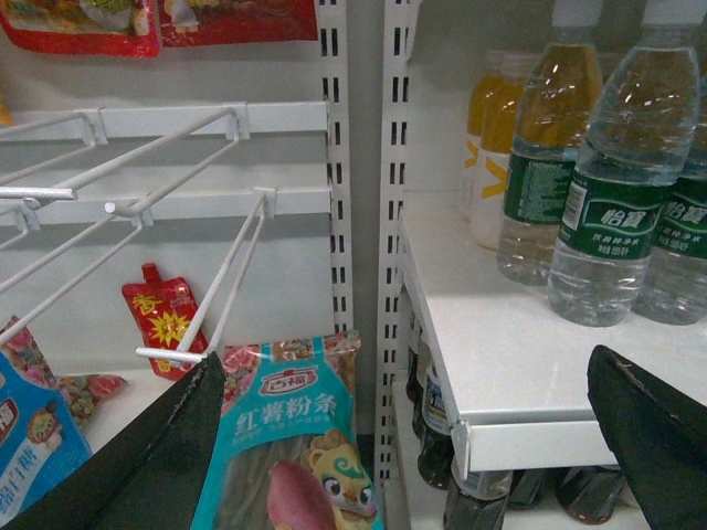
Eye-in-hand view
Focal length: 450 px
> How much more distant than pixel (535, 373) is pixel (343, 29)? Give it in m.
approximately 0.166 meters
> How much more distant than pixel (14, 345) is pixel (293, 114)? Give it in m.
approximately 0.093 meters
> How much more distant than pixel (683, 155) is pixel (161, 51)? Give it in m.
approximately 0.158 meters
